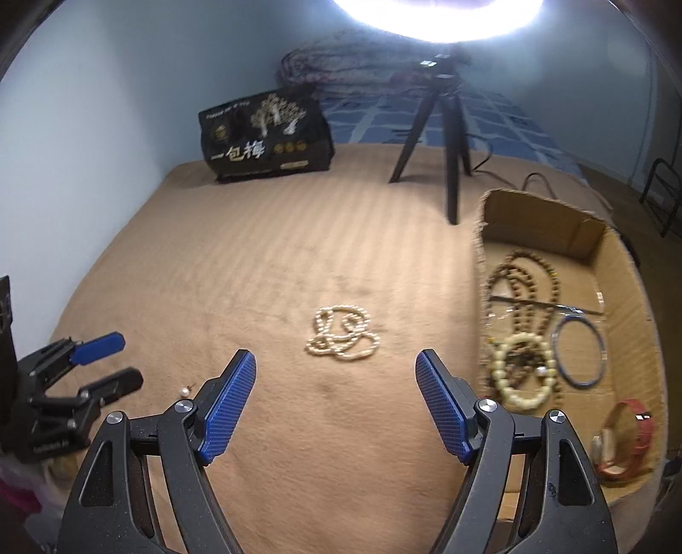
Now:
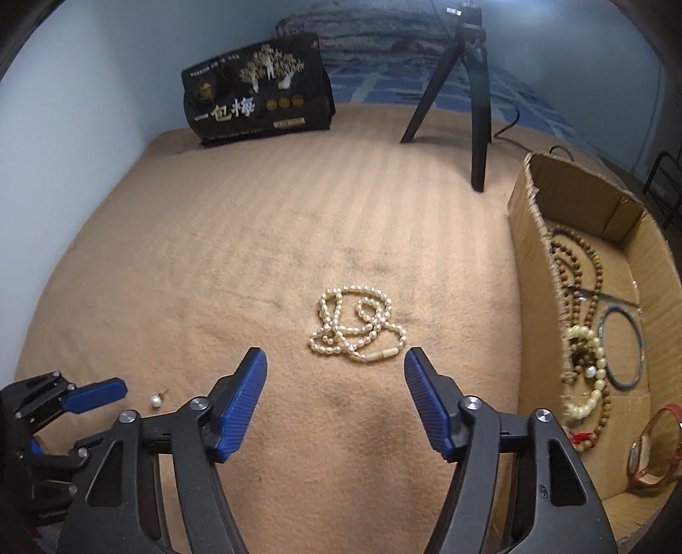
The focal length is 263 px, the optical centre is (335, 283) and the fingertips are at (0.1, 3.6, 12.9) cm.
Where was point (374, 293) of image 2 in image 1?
[356, 310]
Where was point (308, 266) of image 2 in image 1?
[308, 290]
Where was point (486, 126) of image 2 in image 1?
[460, 166]
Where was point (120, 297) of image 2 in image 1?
[149, 311]
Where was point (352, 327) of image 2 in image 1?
[339, 335]
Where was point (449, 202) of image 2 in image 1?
[424, 235]
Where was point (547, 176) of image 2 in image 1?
[508, 207]
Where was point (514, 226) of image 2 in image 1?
[474, 254]
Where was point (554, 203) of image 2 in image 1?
[517, 229]
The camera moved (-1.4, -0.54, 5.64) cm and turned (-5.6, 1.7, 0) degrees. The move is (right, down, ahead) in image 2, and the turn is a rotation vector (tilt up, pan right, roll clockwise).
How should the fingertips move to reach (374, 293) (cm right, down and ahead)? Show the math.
Match in image 1: (356, 310)
Lens distortion: small
Without the rotation = (356, 310) rotated by (5.6, -1.7, 0) degrees = (348, 284)
Disparity in x = 348 - 374 = -26 px
Pixels from centre = 348 - 335 = 13 px
Depth = (focal length * move right - pixels from centre * move ahead) / disparity = (263 * (-1.4) - 13 * 5.64) / (-26) = (-368.2 - 73.32) / (-26) = -441.52 / (-26) = 17.0 cm
Right of the camera = (x - centre x) * depth / focal length = (374 - 335) * 17.0 / 263 = 2.5 cm
Down from the camera = (y - centre y) * depth / focal length = (293 - 283) * 17.0 / 263 = 0.6 cm
From the fingertips = (right, down, depth) - fingertips = (2.5, 0.6, 17.0) - (0.1, 3.6, 12.9) = (2.4, -3.0, 4.1) cm
Between the fingers? no
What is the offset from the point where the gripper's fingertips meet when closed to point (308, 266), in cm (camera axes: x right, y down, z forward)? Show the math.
Match in image 1: (308, 290)
Lens distortion: small
Without the rotation = (308, 290) rotated by (5.6, -1.7, 0) degrees = (300, 264)
Disparity in x = 300 - 308 = -8 px, too small to triangulate
Depth ~ 19.2 cm
Right of the camera = (x - centre x) * depth / focal length = (308 - 335) * 19.2 / 263 = -2.0 cm
Down from the camera = (y - centre y) * depth / focal length = (266 - 283) * 19.2 / 263 = -1.2 cm
From the fingertips = (right, down, depth) - fingertips = (-2.0, -1.2, 19.2) - (0.1, 3.6, 12.9) = (-2.1, -4.8, 6.3) cm
Between the fingers? no
